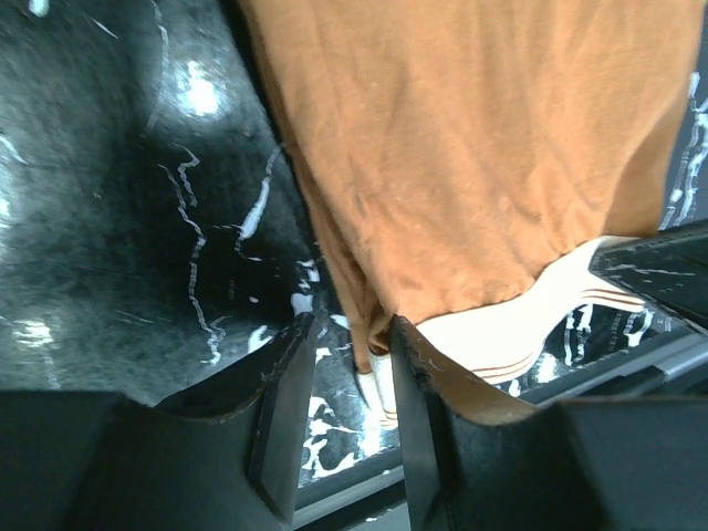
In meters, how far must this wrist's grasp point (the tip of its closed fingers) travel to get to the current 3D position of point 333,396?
0.040

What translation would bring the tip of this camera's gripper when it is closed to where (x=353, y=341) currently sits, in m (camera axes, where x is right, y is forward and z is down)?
(0.001, 0.014, 0.008)

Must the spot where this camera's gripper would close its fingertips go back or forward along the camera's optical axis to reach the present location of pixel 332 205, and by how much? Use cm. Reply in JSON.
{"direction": "back", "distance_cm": 2.2}

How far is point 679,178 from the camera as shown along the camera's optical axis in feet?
0.736

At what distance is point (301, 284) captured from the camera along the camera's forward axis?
145mm

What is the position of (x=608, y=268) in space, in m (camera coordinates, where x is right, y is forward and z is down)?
(0.115, 0.194, -0.001)

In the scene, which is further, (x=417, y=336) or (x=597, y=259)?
(x=597, y=259)

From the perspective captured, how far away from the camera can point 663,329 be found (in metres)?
0.288

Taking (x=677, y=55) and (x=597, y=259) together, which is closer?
(x=677, y=55)

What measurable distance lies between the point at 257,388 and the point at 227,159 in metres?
0.066

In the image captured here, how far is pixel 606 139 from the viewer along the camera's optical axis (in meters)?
0.168

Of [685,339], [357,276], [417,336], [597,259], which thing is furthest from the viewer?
[685,339]

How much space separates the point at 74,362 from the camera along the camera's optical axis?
121 mm

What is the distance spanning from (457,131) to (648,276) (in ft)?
0.379

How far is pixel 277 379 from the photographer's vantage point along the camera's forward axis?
0.301ft

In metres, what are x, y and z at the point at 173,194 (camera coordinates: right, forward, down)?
(-0.049, 0.115, -0.020)

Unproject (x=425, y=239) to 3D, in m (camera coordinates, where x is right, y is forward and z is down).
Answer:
(0.024, 0.151, -0.011)

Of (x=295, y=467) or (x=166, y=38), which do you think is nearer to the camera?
(x=166, y=38)

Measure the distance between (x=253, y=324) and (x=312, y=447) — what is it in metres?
0.068

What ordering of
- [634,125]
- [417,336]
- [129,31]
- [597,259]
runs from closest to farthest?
[129,31]
[417,336]
[634,125]
[597,259]

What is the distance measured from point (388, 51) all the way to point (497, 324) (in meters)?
0.117

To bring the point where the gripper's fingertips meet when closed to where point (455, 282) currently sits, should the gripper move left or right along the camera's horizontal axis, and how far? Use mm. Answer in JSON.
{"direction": "right", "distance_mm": 40}

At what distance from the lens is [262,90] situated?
11.5cm

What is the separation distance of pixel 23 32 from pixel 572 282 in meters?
0.207

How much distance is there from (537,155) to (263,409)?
5.17 inches

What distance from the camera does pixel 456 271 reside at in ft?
0.533

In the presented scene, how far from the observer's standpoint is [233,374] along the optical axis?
0.297 ft
